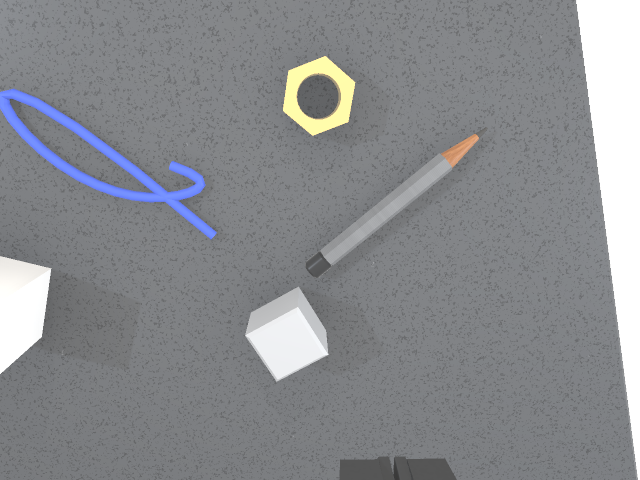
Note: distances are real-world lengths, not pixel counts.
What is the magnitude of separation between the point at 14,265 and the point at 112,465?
0.112 m

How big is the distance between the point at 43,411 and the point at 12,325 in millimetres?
65

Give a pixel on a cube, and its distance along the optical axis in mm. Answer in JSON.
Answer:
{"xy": [287, 334], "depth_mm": 199}

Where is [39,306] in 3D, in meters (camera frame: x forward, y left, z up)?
(0.212, 0.123, -0.029)

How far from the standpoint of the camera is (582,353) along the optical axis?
234 mm

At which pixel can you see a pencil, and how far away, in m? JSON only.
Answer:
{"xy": [389, 207], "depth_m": 0.202}

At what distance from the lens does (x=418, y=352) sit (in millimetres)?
231

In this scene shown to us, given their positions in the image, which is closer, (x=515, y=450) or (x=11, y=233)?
(x=11, y=233)

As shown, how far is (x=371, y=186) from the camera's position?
0.208m

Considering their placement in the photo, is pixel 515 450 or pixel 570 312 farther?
pixel 515 450

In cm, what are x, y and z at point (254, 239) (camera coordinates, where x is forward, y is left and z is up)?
(21.3, 2.9, 0.0)

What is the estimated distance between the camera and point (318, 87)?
0.645 feet

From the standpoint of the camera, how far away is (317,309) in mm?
223

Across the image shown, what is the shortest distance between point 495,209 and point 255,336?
117 millimetres

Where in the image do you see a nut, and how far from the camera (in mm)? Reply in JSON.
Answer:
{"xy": [344, 95], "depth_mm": 185}

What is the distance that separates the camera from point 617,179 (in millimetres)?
1043

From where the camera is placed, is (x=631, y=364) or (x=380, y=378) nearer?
(x=380, y=378)

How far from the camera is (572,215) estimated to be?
215mm

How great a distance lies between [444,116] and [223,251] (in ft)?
0.364

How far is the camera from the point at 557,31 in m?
0.193
